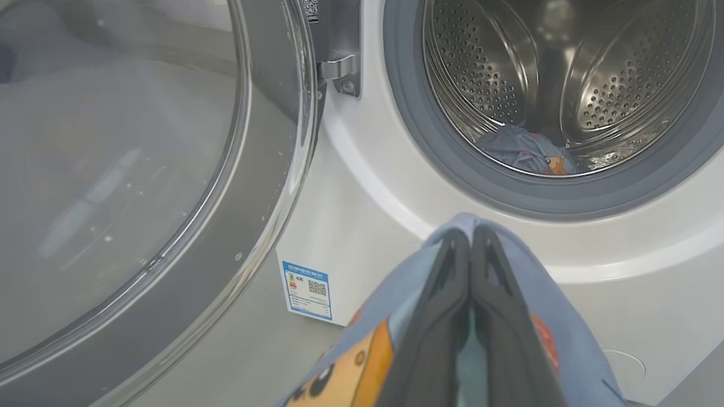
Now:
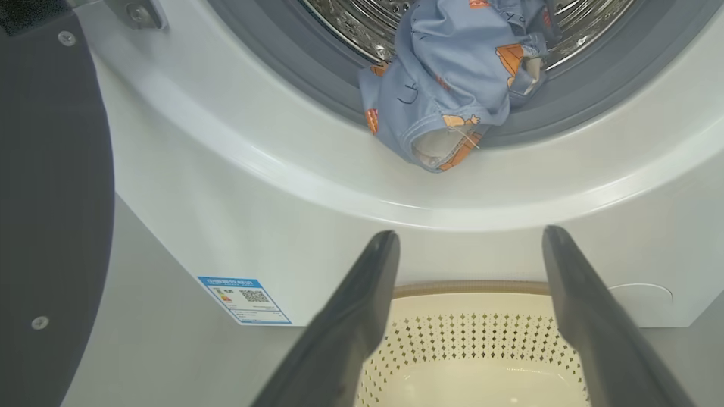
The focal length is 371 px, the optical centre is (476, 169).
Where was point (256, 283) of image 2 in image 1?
[325, 277]
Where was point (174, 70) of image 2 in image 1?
[352, 122]
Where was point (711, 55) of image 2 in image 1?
[693, 193]
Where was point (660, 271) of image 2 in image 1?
[638, 346]
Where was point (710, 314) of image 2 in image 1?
[676, 403]
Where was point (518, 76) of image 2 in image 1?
[560, 175]
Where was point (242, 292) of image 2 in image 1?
[310, 282]
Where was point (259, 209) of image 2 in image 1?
[362, 223]
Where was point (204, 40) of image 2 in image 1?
[381, 110]
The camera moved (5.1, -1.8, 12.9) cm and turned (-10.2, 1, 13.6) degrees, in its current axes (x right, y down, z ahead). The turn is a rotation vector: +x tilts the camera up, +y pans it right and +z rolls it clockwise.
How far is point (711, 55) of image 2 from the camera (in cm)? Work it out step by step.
Match in image 1: (693, 193)
Lens distortion: small
Without the rotation = (693, 193) rotated by (10.2, -1, -13.6) degrees = (680, 76)
Disparity in x = 680 - 711 = -31 px
Pixels from centre = 680 - 476 = 204 px
Depth = (focal length · move right - pixels from centre · move ahead) / disparity = (371 · 5.1 - 204 · 12.9) / (-31) = (1892.1 - 2631.6) / (-31) = -739.5 / (-31) = 23.9 cm
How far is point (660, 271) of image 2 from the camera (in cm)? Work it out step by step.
Match in image 1: (638, 346)
Lens distortion: small
Without the rotation = (638, 346) rotated by (10.2, -1, -13.6) degrees = (649, 232)
Disparity in y = 232 - 271 = -39 px
Pixels from centre = 232 - 169 = 63 px
Depth = (focal length · move down - pixels from centre · move ahead) / disparity = (371 · (-1.8) - 63 · 12.9) / (-39) = (-667.8 - 812.7) / (-39) = -1480.5 / (-39) = 38.0 cm
